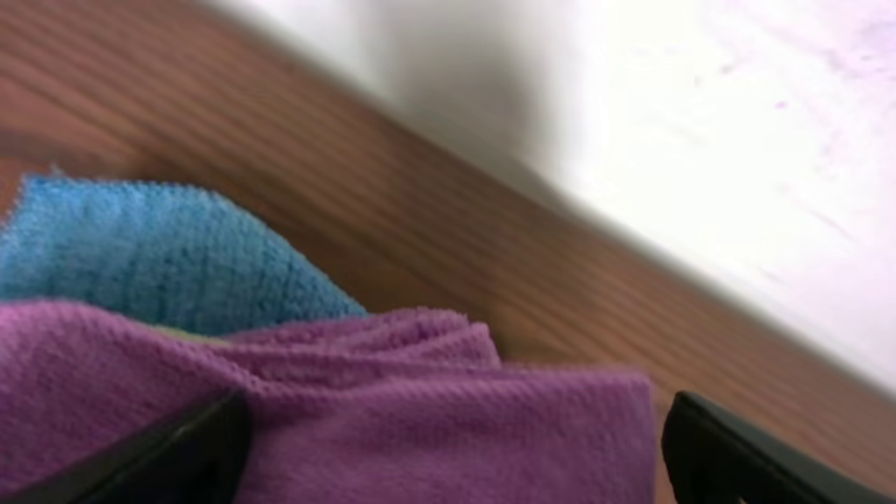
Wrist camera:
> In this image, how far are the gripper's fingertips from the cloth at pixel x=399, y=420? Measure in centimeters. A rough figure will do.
1
